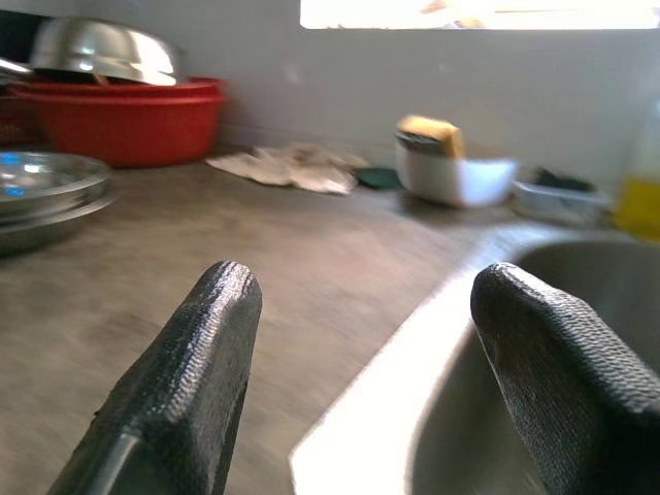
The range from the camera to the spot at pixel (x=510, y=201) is 18.7 in.
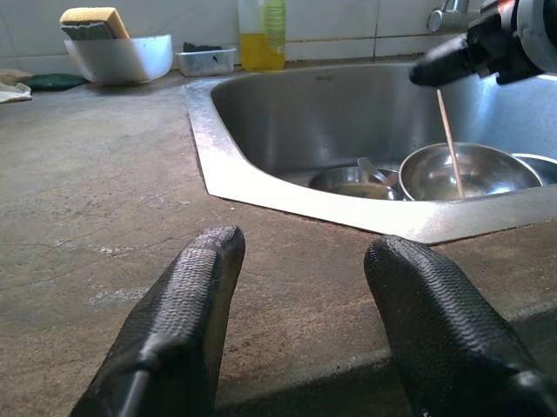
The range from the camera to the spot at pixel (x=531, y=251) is 5.1 in.
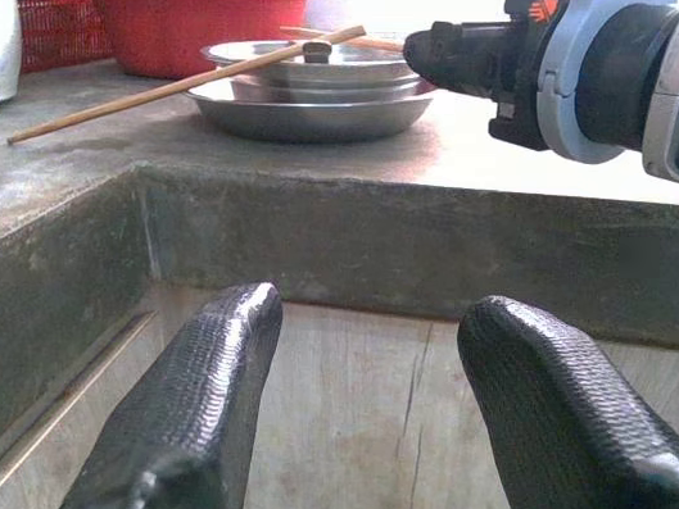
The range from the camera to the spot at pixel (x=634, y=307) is 10.4 in.
